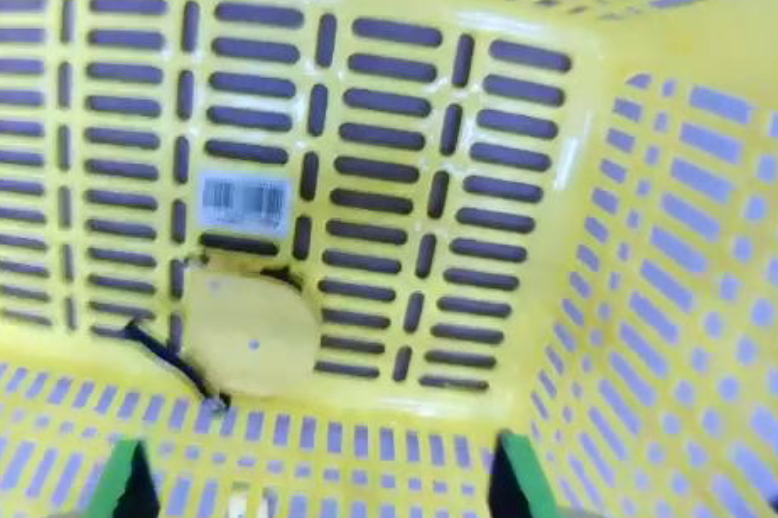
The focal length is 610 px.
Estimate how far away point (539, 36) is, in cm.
21.6
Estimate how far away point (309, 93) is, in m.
0.23
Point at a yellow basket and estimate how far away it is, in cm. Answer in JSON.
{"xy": [534, 83], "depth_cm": 22.6}
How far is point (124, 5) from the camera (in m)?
0.22
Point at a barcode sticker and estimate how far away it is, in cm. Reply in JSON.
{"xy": [240, 203], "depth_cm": 25.3}
